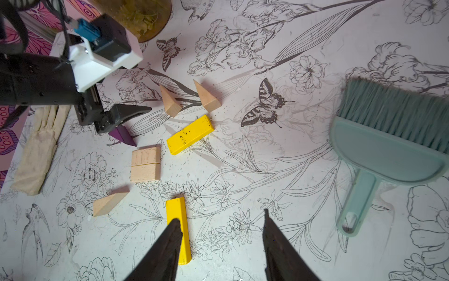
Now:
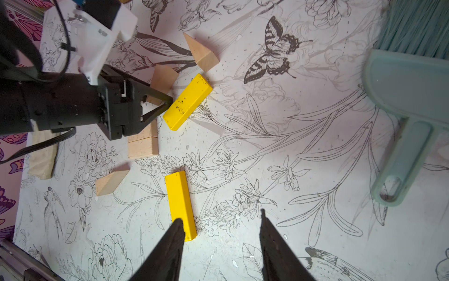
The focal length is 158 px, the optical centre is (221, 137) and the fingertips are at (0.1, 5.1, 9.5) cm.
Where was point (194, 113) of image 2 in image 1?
[196, 146]
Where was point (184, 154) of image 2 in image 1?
[185, 181]
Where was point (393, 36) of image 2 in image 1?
[349, 109]
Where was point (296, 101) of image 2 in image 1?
[281, 146]
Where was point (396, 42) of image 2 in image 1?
[351, 114]
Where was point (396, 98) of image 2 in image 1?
[352, 153]
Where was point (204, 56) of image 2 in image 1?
[210, 101]
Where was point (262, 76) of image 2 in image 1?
[256, 123]
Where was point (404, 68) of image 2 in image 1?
[356, 133]
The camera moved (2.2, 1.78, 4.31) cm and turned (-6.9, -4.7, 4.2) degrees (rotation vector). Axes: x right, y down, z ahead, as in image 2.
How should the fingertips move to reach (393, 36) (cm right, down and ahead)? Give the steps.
Same point in image 1: (349, 109)
Lens distortion: small, but non-square pixels can throw off triangulation
Estimated depth ≈ 15.8 cm
Right of the camera ≈ 17.3 cm
Down from the camera ≈ -9.4 cm
Offset = (right, down, depth) - fingertips = (17.3, -9.4, 15.8) - (0.1, 5.1, 9.5) = (17.2, -14.5, 6.3) cm
Is that point where the fingertips would close? no
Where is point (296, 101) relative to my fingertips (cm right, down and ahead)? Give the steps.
Same point in image 1: (281, 146)
Lens distortion: small, but non-square pixels can throw off triangulation
Estimated depth ≈ 19.7 cm
Right of the camera ≈ 9.4 cm
Down from the camera ≈ -4.2 cm
Offset = (right, down, depth) - fingertips = (9.4, -4.2, 19.7) - (0.1, 5.1, 9.5) = (9.3, -9.3, 10.2) cm
Is that point where the fingertips would close? no
